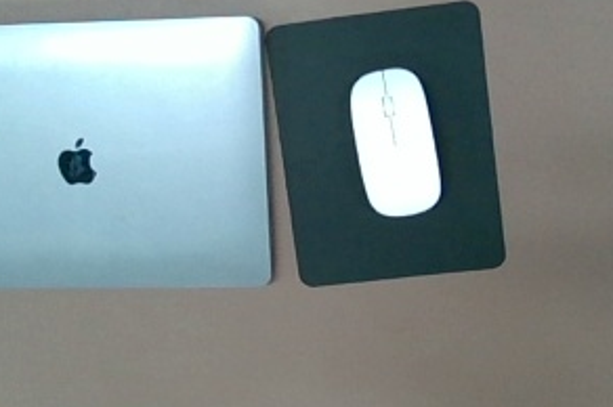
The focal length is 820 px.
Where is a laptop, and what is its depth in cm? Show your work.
Location: (87, 152)
Edges: (71, 24), (80, 286)
Size in pixels = √((80 − 71)² + (286 − 24)²) = 262 px
Actual size ≈ 21.0 cm
Depth = focal length × actual size / size in pixels = 820 × 21.0 / 262 = 65.7 cm
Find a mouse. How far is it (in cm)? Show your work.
Location: (389, 108)
Edges: (382, 69), (406, 214)
Size in pixels = √((406 − 382)² + (214 − 69)²) = 147 px
Actual size ≈ 11.2 cm
Depth = focal length × actual size / size in pixels = 820 × 11.2 / 147 = 62.5 cm
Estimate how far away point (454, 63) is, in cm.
62.1
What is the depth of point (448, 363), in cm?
65.5
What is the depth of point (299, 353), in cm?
66.0
